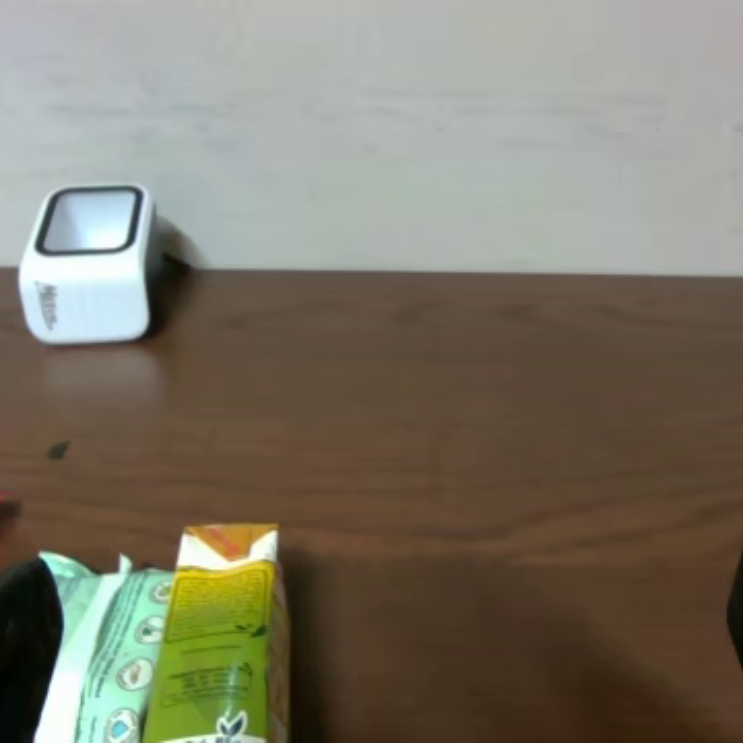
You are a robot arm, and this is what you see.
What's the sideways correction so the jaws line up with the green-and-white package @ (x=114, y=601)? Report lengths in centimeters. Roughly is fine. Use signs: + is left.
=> 10
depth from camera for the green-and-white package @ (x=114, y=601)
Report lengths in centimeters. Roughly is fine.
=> 26
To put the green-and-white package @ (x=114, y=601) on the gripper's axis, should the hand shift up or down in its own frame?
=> down
